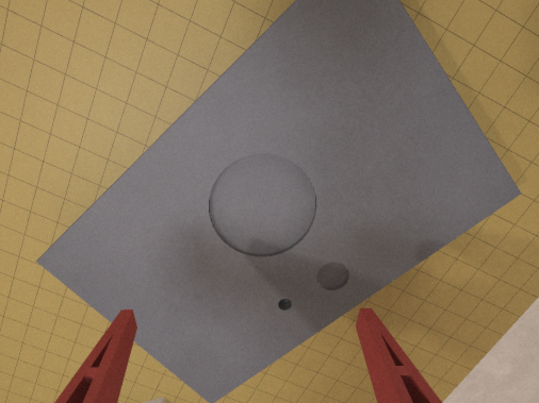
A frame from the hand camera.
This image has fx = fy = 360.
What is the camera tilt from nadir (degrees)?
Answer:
17
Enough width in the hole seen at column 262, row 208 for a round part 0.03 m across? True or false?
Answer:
true
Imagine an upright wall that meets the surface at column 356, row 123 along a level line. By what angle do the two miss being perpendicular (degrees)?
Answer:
0
